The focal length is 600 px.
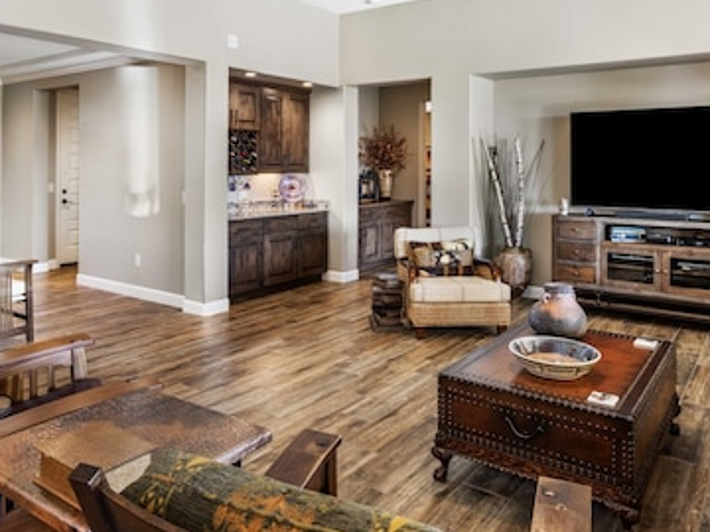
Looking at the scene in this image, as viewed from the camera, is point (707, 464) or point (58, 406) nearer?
point (58, 406)

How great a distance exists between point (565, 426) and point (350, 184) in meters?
5.09

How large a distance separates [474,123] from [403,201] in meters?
2.13

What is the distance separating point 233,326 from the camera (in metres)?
5.38

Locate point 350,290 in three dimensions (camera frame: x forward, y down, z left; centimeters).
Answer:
(691, 26, 6)

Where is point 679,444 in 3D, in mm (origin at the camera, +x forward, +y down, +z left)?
(3158, 883, -1629)

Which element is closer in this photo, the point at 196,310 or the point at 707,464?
the point at 707,464

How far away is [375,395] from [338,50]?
464cm

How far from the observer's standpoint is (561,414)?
246 cm

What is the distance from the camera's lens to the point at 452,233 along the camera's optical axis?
5634 millimetres

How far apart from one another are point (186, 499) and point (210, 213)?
16.2 ft

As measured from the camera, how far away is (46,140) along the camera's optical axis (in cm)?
801

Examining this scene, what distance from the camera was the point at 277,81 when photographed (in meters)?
6.54

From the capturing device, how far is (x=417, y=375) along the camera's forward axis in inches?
164

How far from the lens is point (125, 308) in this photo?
237 inches

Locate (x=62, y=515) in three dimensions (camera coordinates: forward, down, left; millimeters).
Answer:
(1333, 528, 628)

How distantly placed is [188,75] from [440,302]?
3175mm

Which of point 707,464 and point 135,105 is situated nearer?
point 707,464

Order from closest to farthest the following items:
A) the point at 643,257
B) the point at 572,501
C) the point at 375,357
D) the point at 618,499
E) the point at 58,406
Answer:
the point at 572,501 → the point at 58,406 → the point at 618,499 → the point at 375,357 → the point at 643,257

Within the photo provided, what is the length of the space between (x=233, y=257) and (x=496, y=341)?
357 centimetres

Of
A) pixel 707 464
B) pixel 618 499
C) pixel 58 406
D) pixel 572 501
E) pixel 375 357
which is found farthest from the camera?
pixel 375 357

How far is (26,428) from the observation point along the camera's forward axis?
176 centimetres

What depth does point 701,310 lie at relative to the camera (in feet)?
18.0
